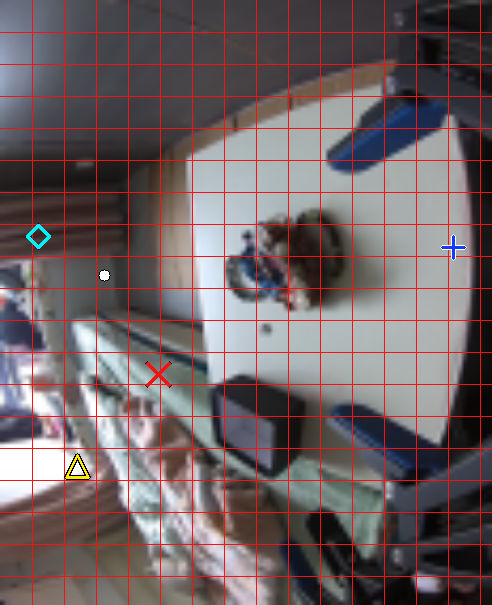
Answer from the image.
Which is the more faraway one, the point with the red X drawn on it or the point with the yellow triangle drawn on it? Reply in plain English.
Comparing how far the point with the red X drawn on it and the point with the yellow triangle drawn on it are from the camera, the farther is the point with the yellow triangle drawn on it.

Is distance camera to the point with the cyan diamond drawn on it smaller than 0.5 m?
No

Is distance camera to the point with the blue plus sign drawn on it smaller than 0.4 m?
Yes

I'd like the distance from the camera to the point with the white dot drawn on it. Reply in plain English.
In this image, the depth of the point with the white dot drawn on it is roughly 1.673 m.

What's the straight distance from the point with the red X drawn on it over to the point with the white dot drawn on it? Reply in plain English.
Between the point with the red X drawn on it and the point with the white dot drawn on it, the distance is 1.265 m.

